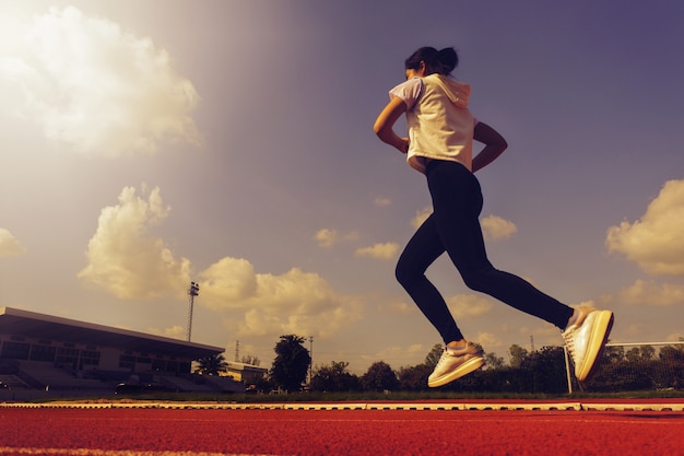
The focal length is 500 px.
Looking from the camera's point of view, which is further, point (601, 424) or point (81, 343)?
point (81, 343)

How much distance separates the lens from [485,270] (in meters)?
3.41

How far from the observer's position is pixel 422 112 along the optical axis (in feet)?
12.6

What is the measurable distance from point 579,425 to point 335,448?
168cm

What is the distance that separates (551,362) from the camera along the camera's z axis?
38.6 metres

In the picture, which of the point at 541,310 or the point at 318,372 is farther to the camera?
the point at 318,372

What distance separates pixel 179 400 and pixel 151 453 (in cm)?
1791

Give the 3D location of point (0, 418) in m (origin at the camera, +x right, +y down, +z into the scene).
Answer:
(-3.33, 1.86, 4.92)

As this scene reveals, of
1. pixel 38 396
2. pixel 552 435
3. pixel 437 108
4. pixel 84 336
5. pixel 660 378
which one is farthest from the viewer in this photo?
pixel 84 336

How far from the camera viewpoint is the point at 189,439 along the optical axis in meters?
2.57

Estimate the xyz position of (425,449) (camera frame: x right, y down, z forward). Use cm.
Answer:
(35, 92, 210)

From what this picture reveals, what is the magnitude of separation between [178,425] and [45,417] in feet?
8.72

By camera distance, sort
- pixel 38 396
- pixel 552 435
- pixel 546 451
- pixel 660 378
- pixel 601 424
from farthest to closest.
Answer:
pixel 38 396
pixel 660 378
pixel 601 424
pixel 552 435
pixel 546 451

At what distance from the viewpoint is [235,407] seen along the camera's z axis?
1002 centimetres

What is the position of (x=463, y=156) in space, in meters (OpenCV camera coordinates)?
(0.90, -0.52, 3.71)

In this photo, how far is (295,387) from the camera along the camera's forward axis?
52.0 metres

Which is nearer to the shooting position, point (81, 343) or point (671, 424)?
point (671, 424)

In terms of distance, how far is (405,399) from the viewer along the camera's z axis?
14.3 meters

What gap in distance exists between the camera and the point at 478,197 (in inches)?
143

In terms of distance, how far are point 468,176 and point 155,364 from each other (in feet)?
204

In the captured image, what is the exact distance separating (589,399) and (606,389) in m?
17.3

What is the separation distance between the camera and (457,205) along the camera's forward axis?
11.4 ft

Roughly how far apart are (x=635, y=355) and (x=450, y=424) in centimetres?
2704
